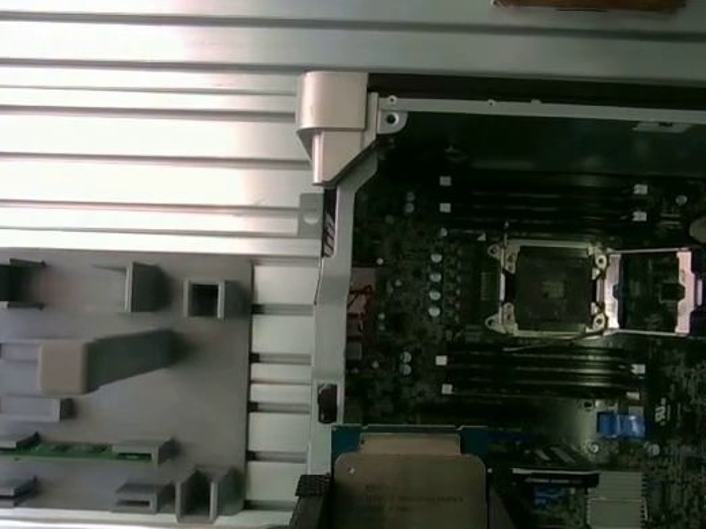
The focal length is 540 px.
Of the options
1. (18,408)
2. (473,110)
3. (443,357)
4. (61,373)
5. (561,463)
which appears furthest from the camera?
(18,408)

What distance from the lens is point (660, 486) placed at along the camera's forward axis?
0.40 meters

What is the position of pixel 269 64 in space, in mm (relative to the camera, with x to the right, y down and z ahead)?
(-69, -167, 458)

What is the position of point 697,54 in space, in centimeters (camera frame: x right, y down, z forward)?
(28.7, -17.5, 44.0)

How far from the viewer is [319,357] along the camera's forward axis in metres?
0.27

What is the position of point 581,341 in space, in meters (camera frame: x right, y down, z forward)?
(0.176, 0.059, 0.405)

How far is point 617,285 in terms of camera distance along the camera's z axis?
0.40 m

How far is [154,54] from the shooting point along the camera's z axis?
1.521ft

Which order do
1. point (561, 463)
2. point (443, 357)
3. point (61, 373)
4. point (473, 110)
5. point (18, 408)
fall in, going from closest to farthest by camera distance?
point (473, 110)
point (61, 373)
point (561, 463)
point (443, 357)
point (18, 408)

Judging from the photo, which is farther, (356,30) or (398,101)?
(356,30)

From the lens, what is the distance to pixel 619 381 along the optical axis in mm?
400

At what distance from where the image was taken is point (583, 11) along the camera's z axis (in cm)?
44.8

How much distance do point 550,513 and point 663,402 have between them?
12.2cm

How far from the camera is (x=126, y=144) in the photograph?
45.9cm

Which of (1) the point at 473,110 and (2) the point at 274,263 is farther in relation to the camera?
(2) the point at 274,263

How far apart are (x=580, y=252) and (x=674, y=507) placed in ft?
0.69

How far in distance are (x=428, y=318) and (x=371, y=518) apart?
0.27 meters

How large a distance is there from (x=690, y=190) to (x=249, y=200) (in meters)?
0.35

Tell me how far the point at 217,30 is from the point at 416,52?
0.17 meters

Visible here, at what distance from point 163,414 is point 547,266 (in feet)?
1.07

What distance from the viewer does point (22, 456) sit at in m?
0.41

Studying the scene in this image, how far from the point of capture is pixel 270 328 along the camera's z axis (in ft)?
1.45

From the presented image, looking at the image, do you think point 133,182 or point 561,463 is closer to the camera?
point 561,463
